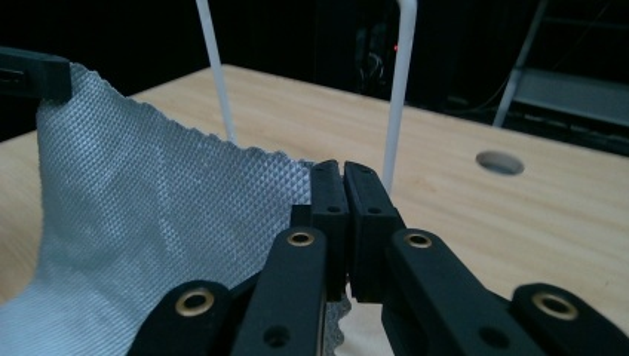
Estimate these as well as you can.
what is distance between the cloth near (150, 215) and the spot at (163, 155)
I need it in cm. Round it. Reply in plain English. -> The 3D distance between the cloth near (150, 215) and the spot at (163, 155) comes to 4 centimetres.
